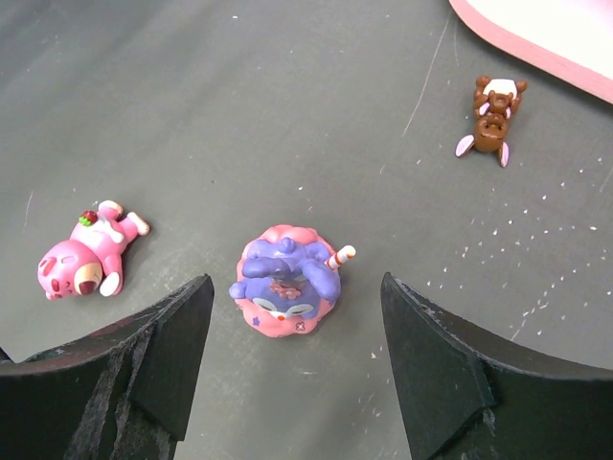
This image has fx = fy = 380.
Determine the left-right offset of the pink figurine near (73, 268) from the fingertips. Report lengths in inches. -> 5.0 inches to the left
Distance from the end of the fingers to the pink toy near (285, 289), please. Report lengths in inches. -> roughly 0.5 inches
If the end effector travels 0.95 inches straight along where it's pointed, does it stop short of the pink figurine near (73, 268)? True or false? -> true
